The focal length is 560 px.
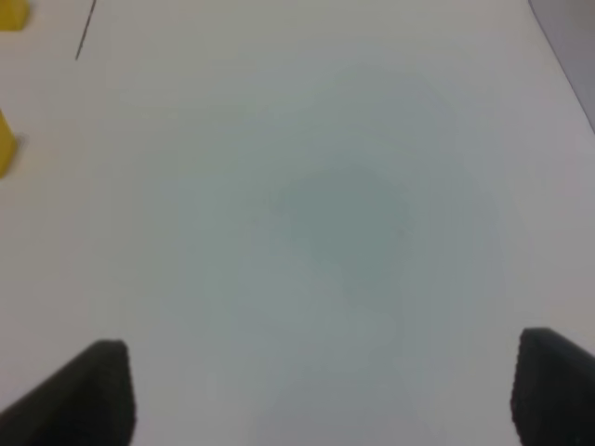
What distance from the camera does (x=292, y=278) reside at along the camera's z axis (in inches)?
16.22

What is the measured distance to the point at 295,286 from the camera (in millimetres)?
408

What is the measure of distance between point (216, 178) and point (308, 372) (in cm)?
18.3

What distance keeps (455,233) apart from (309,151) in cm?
14.2

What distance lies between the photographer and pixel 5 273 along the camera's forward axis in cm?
40.2

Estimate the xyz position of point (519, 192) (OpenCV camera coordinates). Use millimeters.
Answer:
(183, -26, 476)

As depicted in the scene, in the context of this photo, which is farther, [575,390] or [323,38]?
[323,38]

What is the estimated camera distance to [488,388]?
0.37m

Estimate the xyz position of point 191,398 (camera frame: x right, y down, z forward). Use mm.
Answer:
(-67, 108, 353)

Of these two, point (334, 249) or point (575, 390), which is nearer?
point (575, 390)

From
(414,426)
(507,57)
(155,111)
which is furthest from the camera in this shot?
(507,57)

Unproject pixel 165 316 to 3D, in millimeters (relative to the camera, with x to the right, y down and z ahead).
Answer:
(-92, 63, 387)

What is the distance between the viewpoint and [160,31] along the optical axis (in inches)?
23.19

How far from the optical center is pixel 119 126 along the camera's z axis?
19.64 inches

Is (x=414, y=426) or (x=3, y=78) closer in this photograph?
(x=414, y=426)

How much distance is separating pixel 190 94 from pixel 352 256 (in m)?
0.23

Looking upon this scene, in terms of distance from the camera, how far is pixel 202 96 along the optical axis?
0.53 m

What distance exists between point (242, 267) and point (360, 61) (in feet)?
0.90

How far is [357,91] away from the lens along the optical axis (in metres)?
0.55

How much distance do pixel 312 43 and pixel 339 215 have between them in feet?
0.75

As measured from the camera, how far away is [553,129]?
52.6cm

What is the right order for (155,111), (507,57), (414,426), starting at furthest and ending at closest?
(507,57)
(155,111)
(414,426)

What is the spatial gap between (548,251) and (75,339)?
1.141ft
